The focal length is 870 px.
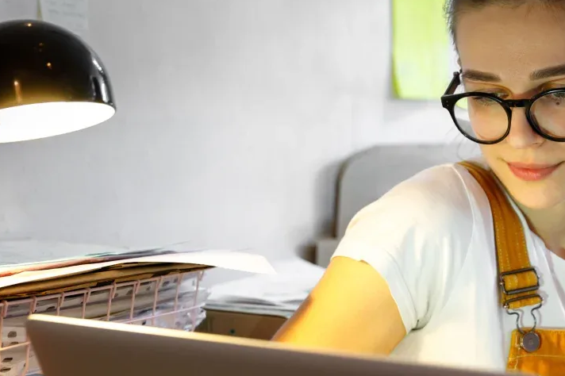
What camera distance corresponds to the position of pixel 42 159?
1187mm

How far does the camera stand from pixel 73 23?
4.01ft

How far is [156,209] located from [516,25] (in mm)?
650

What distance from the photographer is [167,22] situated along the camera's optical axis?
1.36 metres

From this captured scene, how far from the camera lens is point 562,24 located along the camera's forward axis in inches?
36.9

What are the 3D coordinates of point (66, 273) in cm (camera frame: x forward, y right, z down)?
(82, -20, 8)

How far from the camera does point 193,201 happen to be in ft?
4.68

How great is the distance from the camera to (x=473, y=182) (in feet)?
3.31

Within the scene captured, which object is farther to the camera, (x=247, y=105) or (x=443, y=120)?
(x=443, y=120)

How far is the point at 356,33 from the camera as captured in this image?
1.76m

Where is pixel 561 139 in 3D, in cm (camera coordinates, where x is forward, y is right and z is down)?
(92, 30, -5)

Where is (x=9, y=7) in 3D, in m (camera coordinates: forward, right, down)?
(1.15, -0.34, -0.23)

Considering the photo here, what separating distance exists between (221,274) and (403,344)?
1.73 feet

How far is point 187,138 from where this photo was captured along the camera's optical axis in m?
1.41

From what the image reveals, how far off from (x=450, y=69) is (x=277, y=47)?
637 mm

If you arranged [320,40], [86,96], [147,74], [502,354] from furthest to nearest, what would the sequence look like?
[320,40], [147,74], [502,354], [86,96]

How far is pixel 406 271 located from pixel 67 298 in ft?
1.11

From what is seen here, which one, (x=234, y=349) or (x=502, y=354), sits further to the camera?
(x=502, y=354)

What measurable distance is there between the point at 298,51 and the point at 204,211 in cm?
37

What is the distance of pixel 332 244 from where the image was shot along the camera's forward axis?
1.62 meters

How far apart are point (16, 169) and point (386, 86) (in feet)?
3.02

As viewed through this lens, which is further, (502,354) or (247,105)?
(247,105)

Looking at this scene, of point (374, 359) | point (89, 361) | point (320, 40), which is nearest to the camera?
point (374, 359)
